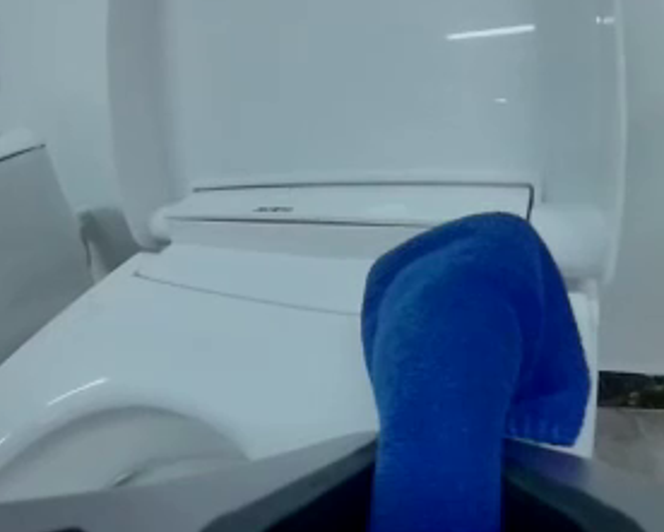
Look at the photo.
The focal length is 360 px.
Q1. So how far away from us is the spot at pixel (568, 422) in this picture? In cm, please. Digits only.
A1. 9.3

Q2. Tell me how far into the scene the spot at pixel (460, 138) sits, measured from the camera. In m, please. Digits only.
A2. 0.203

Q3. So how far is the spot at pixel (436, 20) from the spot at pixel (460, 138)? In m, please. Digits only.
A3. 0.075

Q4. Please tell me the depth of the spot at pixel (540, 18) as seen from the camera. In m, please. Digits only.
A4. 0.152

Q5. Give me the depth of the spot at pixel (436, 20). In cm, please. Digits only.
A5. 18.6

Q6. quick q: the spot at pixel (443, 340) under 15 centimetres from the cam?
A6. yes

